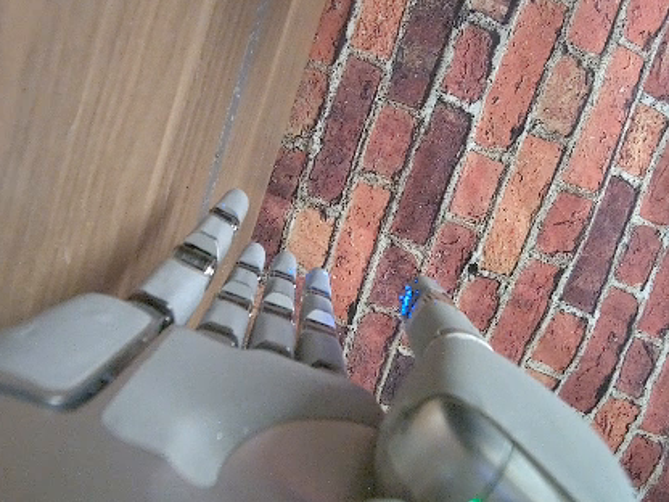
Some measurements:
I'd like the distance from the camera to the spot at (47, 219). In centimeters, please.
About 10.3 centimeters.
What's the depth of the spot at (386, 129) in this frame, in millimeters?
About 529 millimeters.
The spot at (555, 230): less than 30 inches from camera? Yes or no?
Yes.
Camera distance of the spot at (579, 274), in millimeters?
About 575 millimeters.
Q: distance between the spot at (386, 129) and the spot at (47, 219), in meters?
About 0.480 meters.
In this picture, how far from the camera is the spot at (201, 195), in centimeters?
About 23.4 centimeters.
